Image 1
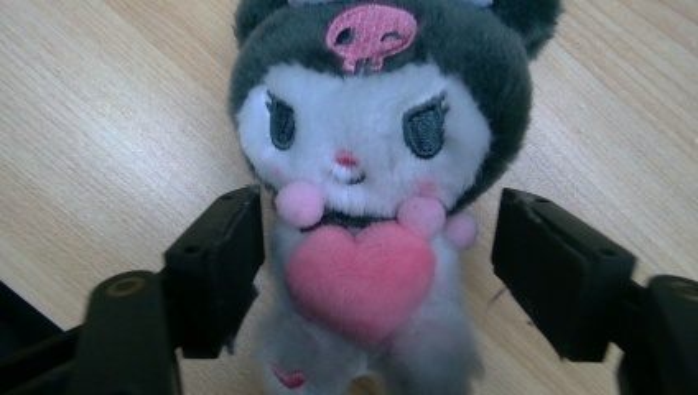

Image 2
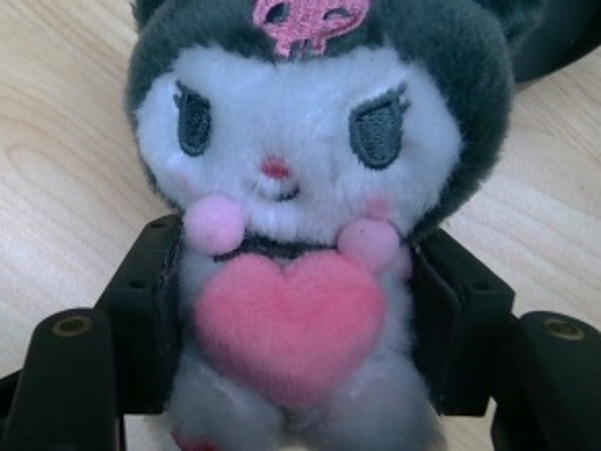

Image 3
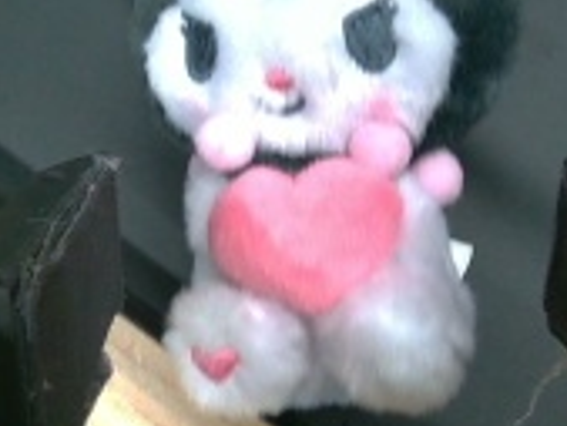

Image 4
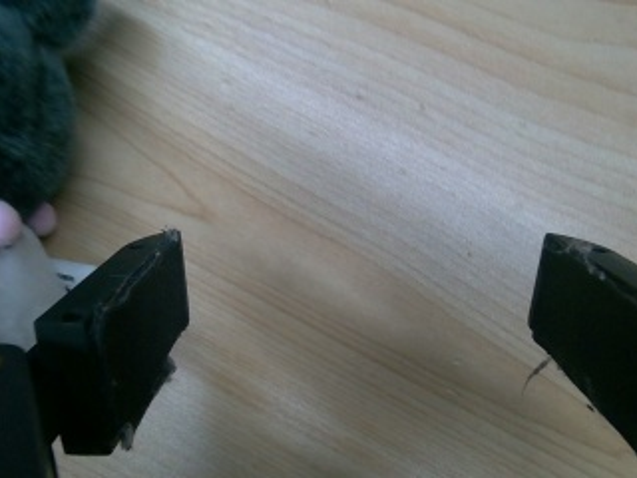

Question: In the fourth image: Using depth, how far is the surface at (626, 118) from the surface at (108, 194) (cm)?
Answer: 16.5

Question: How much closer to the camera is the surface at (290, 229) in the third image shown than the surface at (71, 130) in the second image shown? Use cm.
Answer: 4.5

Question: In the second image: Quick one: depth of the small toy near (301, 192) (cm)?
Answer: 6.5

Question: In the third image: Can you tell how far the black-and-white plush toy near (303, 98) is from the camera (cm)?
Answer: 12.2

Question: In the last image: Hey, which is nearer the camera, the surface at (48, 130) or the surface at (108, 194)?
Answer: surface at (48, 130)

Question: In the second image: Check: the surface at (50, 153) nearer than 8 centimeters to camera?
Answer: no

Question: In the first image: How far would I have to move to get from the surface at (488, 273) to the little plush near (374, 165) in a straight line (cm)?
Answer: 7.4

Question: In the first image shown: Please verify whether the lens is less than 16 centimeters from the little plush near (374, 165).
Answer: yes

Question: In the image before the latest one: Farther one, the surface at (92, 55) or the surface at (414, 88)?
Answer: surface at (92, 55)

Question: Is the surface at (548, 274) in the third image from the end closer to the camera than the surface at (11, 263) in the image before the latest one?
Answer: no

